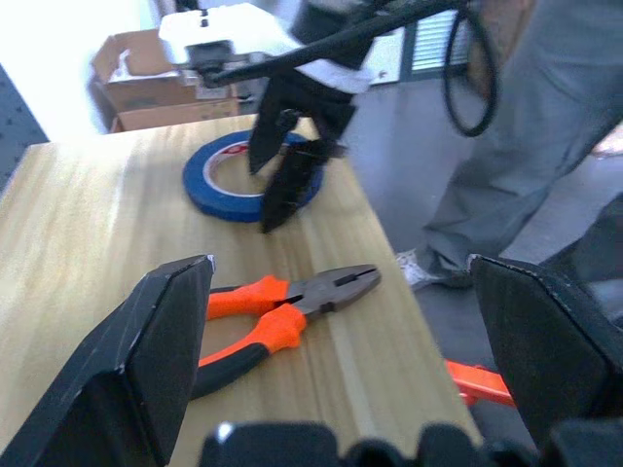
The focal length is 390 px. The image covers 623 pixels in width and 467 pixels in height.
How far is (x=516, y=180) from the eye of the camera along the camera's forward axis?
2.187 ft

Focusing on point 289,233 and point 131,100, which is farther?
point 131,100

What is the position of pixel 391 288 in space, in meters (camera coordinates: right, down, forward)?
(0.049, 0.033, 0.235)

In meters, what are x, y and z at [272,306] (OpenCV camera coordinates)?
(-0.022, 0.041, 0.218)

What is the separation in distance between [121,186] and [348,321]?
22.9 cm

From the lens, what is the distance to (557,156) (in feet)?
1.994

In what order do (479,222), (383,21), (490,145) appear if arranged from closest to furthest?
(383,21) < (490,145) < (479,222)

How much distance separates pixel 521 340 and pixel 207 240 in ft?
0.746

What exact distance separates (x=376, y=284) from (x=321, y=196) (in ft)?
0.309

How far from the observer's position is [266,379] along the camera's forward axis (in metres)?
0.202

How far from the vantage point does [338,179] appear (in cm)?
31.0

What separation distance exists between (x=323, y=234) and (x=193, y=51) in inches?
5.46

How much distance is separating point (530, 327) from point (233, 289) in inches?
6.88

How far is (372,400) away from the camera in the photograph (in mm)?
191

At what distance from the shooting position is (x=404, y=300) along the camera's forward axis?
0.228 m

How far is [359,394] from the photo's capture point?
194 millimetres

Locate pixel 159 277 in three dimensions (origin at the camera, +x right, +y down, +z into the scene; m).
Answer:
(-0.031, 0.009, 0.077)

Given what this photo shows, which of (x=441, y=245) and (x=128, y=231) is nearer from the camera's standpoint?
(x=128, y=231)

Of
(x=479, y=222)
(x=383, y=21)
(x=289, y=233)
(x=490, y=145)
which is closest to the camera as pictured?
(x=383, y=21)

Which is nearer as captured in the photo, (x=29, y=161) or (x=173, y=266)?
(x=173, y=266)

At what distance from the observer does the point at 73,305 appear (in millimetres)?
243

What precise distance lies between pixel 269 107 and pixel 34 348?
206 millimetres

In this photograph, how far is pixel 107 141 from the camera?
0.378m
